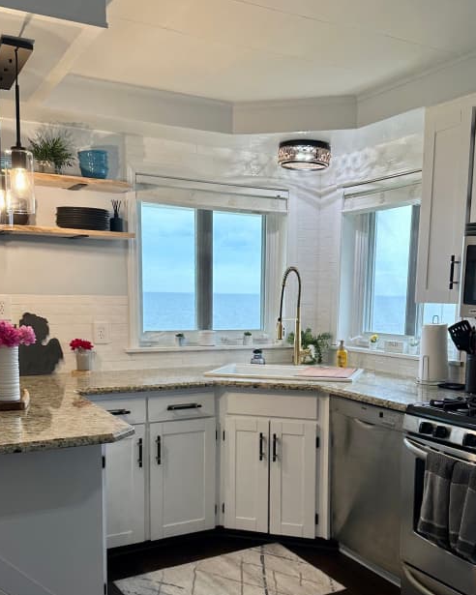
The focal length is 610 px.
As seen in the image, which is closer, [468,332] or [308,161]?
[468,332]

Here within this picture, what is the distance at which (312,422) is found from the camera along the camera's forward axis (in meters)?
3.32

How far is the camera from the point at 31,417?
248 centimetres

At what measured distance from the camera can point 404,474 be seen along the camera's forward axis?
265cm

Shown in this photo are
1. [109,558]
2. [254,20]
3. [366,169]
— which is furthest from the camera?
[366,169]

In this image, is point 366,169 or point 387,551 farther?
point 366,169

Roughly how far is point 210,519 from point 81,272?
5.40 ft

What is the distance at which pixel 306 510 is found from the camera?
3.33m

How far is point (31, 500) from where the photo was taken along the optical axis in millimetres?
2272

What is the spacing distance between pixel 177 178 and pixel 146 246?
1.56ft

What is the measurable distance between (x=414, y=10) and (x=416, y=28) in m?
0.19

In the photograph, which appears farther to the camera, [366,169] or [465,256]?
[366,169]

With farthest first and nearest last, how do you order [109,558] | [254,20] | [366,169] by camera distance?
[366,169]
[109,558]
[254,20]

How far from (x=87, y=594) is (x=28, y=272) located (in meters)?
1.88

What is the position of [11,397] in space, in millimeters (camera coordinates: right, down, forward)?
(-960, 425, 2604)

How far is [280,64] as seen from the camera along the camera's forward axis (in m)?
3.18

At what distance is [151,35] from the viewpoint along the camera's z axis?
2883mm

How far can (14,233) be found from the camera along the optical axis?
11.5ft

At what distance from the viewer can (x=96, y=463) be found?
2.38 metres

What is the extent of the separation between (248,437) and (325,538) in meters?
0.71

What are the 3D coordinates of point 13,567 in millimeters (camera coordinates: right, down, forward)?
(-840, 1008, 2243)

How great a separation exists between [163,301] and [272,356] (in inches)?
33.8

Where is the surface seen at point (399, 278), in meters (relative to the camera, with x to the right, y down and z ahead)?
(1.05, -0.12, 3.96)
